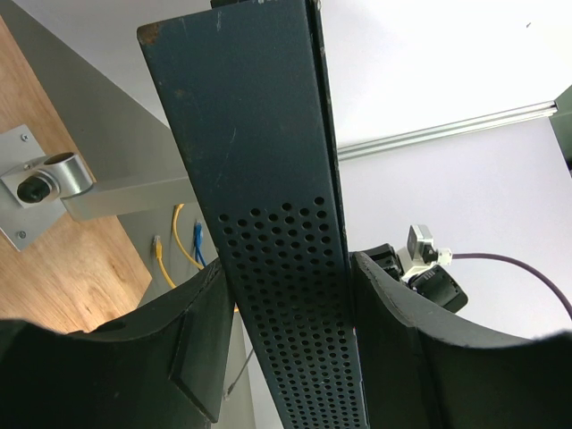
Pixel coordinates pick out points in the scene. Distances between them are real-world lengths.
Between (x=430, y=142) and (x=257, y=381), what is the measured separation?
2.713 feet

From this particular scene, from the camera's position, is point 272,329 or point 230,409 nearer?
point 272,329

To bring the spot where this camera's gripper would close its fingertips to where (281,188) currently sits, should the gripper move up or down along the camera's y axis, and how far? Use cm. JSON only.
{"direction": "up", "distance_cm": 2.7}

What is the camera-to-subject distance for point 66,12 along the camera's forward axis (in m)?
0.431

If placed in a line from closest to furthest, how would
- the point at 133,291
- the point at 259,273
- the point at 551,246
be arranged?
the point at 259,273 → the point at 133,291 → the point at 551,246

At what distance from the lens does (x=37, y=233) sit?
1.167 feet

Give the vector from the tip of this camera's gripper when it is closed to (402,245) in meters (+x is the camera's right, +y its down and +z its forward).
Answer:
(0.310, 0.065, 0.818)

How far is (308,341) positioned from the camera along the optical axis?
0.141 meters

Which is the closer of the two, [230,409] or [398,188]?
[230,409]

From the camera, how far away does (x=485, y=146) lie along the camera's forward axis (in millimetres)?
976

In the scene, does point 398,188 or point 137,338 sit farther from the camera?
point 398,188

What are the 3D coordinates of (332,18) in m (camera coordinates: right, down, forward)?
(0.063, -0.293, 0.515)

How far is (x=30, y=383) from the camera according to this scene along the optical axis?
36 millimetres

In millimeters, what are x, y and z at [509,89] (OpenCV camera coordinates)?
(525, -300, 826)

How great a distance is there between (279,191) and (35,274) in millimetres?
354

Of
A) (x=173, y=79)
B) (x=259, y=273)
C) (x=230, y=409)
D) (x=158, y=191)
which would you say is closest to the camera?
(x=173, y=79)

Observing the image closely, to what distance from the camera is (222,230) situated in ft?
0.372

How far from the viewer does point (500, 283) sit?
923 millimetres

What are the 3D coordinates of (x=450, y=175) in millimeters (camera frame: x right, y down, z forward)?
(452, -111, 978)

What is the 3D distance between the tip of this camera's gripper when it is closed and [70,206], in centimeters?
29.5

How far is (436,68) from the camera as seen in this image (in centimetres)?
69.2

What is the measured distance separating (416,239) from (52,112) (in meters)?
0.490

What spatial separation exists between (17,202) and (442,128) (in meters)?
0.962

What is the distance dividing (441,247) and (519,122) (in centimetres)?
41.7

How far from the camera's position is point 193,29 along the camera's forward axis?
82 mm

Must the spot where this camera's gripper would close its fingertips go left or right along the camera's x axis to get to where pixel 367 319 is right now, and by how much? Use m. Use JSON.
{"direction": "right", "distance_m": 0.021}

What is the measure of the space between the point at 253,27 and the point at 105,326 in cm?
7.5
